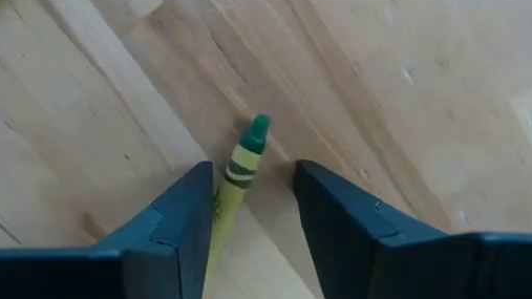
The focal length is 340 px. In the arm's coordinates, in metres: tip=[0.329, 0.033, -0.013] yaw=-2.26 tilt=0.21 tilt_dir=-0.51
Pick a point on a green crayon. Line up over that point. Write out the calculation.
Green crayon: at (241, 166)
Where the gripper would land: (252, 173)
Gap right in the picture ≈ -0.004 m
Gap up in the picture ≈ 0.005 m
Picture right, in the arm's axes = (cos(yaw), sin(yaw)) = (cos(-2.26), sin(-2.26)) = (-0.636, -0.772)
Picture up, in the arm's axes = (-sin(yaw), cos(yaw)) = (0.772, -0.636)
Move = gap right * picture right + gap up * picture up = -0.004 * (-0.636, -0.772) + 0.005 * (0.772, -0.636) = (0.006, 0.000) m
Goal = tip + move = (0.329, 0.033) + (0.006, 0.000) = (0.335, 0.033) m
Length of the move = sqrt(0.006^2 + 0.000^2) = 0.006 m
Already lined up (within 0.02 m)? 0.006 < 0.02, so yes
